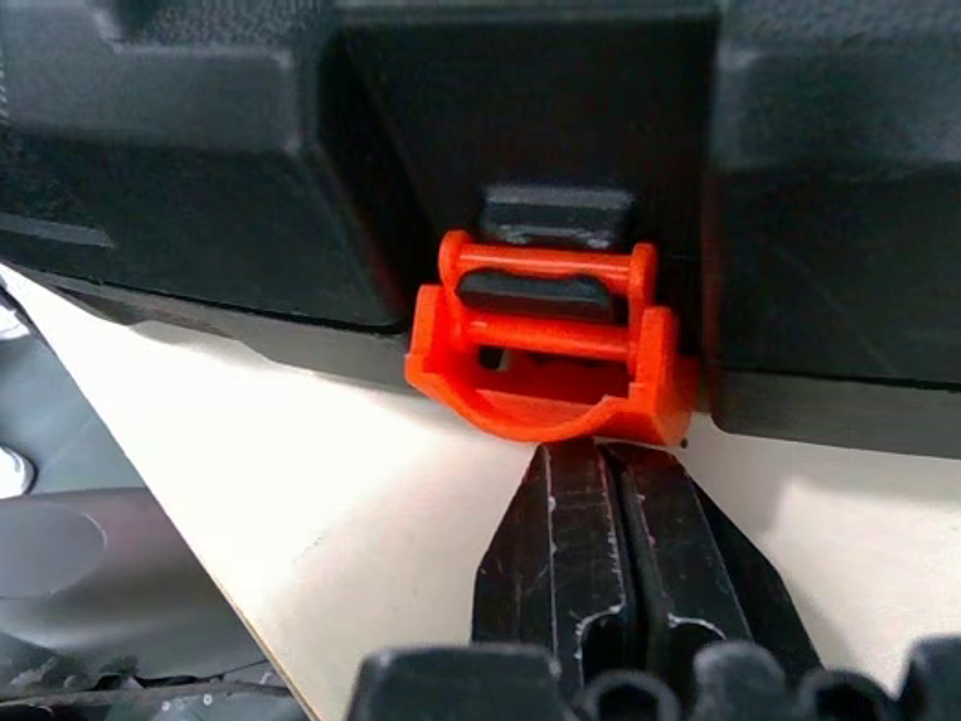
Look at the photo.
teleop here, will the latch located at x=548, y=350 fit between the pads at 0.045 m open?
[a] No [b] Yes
b

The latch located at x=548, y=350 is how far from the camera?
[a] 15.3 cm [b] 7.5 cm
b

